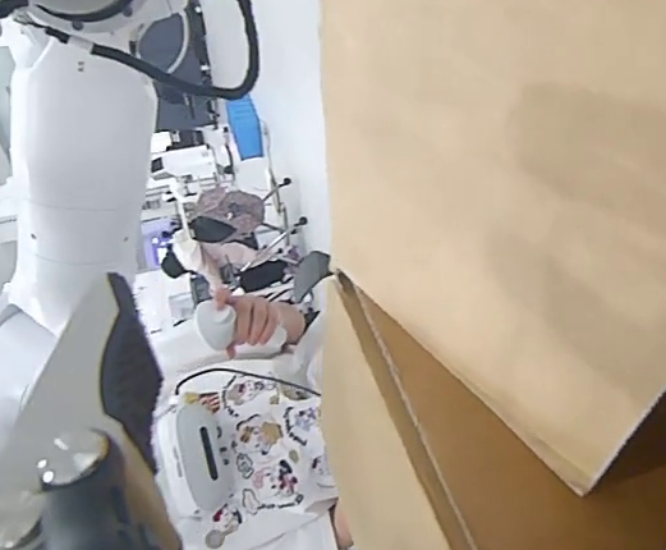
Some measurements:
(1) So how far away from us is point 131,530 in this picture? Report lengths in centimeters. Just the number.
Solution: 7.9
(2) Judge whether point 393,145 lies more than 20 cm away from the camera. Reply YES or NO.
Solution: NO
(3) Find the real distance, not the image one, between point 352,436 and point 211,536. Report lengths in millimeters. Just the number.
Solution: 743
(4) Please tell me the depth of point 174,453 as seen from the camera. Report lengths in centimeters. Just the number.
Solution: 86.5
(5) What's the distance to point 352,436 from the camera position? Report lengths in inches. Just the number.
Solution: 9.7
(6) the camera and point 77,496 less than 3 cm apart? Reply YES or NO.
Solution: NO
